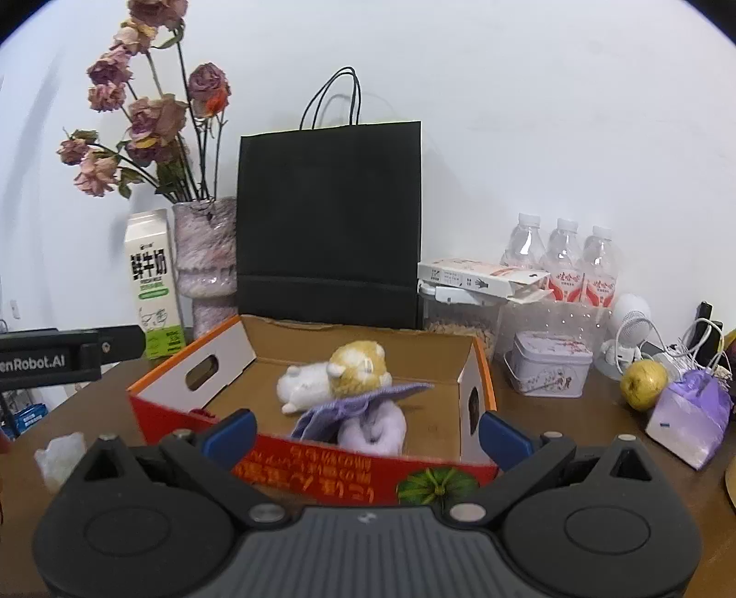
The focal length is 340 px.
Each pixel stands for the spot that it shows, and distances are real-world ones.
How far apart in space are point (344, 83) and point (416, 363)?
17.03 inches

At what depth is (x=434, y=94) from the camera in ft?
1.341

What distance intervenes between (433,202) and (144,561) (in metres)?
0.509

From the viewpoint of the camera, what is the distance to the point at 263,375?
17.34 inches

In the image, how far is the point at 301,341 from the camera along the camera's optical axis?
0.452 m

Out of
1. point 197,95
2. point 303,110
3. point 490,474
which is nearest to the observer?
point 490,474

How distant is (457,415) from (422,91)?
17.74 inches

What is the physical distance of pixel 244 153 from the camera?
1.287 ft

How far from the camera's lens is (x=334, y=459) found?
0.223 metres

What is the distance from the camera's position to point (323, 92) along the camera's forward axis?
1.424 ft

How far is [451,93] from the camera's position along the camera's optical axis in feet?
1.321

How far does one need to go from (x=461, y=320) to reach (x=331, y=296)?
6.62 inches

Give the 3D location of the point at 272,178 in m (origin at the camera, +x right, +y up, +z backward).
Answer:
(-0.125, 0.197, -0.398)

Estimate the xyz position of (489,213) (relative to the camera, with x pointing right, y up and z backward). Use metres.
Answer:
(0.176, 0.174, -0.461)

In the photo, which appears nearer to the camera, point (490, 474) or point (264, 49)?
point (490, 474)

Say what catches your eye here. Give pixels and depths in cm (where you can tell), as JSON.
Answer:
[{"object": "yellow fruit", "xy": [644, 384], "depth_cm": 32.3}, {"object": "knitted purple cloth", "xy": [354, 405], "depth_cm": 25.8}, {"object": "tin", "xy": [549, 363], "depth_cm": 38.2}, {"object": "purple pouch", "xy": [690, 414]}]

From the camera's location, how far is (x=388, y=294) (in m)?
0.414

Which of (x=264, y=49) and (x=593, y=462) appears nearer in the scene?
(x=593, y=462)
